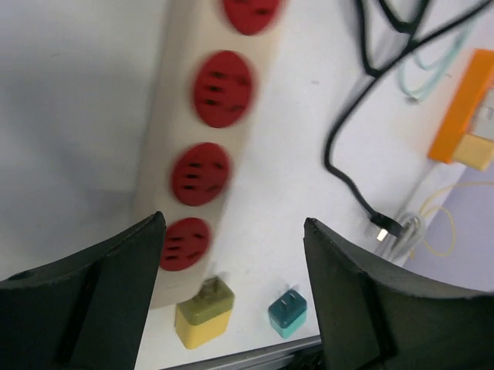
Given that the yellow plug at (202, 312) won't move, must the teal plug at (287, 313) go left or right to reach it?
left
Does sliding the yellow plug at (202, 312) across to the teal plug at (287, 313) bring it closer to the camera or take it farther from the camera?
farther
